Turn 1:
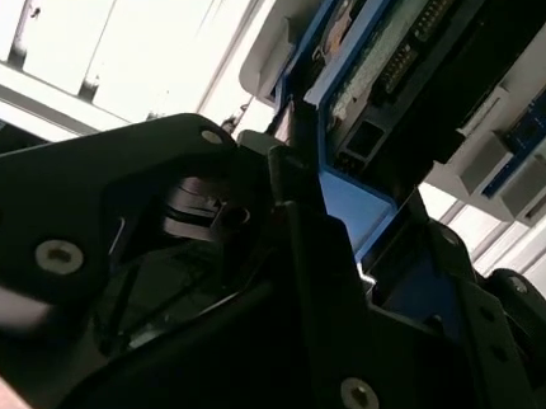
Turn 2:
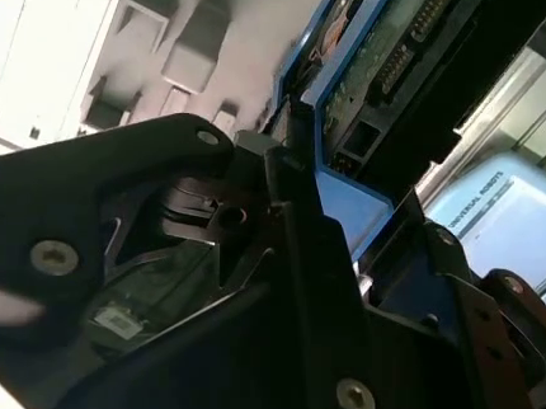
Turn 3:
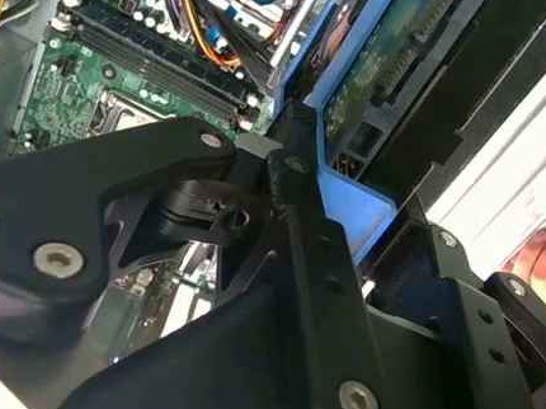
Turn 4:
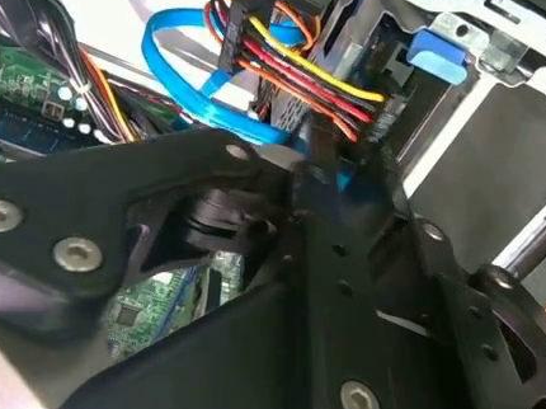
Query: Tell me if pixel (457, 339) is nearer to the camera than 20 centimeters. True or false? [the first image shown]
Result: True
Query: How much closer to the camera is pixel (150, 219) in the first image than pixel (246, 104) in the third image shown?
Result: 28 centimeters
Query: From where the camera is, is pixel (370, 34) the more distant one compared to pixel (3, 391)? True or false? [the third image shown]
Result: True
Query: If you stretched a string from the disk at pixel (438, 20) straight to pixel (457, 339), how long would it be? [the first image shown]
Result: 7 centimeters
